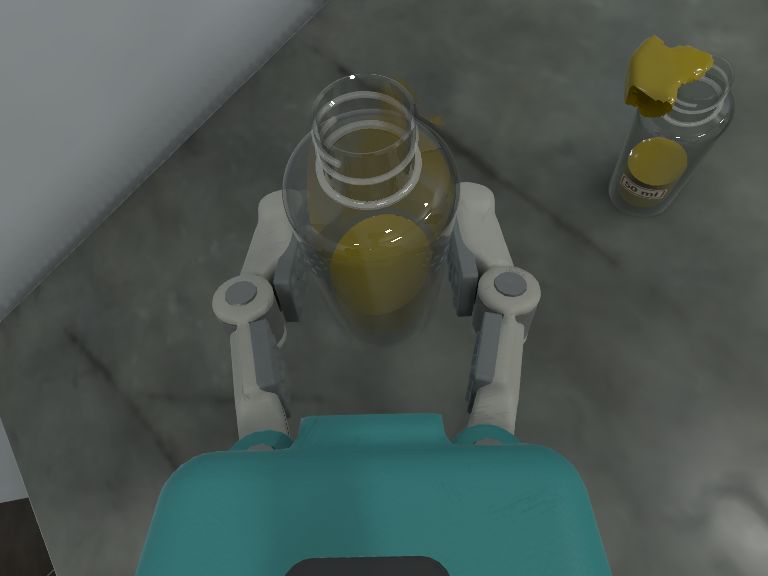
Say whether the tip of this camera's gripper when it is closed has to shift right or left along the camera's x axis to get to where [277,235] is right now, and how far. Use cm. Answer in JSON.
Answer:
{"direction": "left", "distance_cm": 2.4}

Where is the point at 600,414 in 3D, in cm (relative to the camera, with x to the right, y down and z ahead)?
(10.1, 5.9, 20.9)

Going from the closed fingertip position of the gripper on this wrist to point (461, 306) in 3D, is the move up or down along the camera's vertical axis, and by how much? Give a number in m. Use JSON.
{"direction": "down", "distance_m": 0.019}

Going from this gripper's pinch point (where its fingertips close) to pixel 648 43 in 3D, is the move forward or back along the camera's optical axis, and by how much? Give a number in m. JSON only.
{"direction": "forward", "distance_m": 0.026}

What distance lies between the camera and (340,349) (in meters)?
0.255

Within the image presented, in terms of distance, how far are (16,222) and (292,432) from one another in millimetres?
247

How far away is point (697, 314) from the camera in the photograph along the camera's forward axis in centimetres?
20.7

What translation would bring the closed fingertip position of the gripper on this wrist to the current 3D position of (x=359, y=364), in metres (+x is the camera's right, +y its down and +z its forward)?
(-0.012, 0.057, 0.130)

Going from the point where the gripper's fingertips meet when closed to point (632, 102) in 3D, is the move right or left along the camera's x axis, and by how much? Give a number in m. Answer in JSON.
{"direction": "right", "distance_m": 0.088}

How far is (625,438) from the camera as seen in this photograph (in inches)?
8.03

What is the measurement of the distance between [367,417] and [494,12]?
11.44 inches

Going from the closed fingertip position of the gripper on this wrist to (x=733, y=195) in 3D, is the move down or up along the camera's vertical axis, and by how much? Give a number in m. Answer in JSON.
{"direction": "up", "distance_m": 0.029}

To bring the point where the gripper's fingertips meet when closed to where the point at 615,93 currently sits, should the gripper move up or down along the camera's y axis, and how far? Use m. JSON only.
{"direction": "up", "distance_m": 0.090}

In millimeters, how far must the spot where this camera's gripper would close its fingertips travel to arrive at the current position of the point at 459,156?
161

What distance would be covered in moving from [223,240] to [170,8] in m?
0.144

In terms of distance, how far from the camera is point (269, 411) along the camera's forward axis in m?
0.082

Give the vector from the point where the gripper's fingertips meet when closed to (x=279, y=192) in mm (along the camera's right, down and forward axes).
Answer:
(-26, -11, 0)

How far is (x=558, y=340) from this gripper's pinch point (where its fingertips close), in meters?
0.141

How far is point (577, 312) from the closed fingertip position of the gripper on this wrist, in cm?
14.4

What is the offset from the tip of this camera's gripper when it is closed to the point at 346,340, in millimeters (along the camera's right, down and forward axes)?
(-19, 44, 136)
